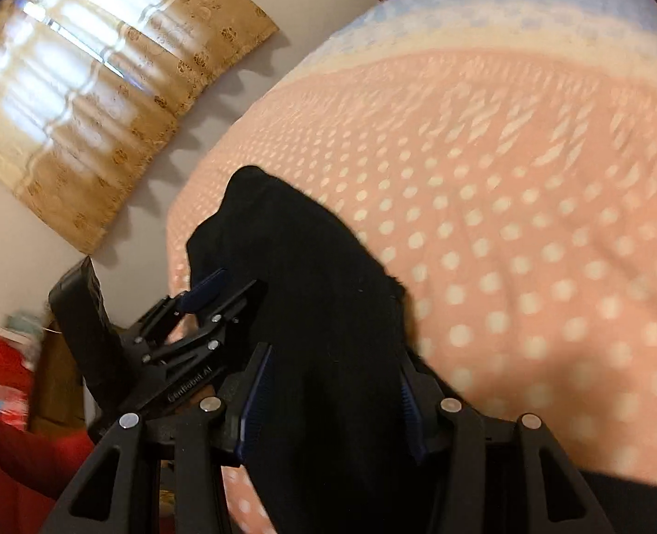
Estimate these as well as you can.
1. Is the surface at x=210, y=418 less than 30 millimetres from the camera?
no
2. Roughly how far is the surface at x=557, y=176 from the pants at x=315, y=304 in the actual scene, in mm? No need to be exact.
145 millimetres
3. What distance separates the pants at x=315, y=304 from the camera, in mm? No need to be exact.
157 millimetres
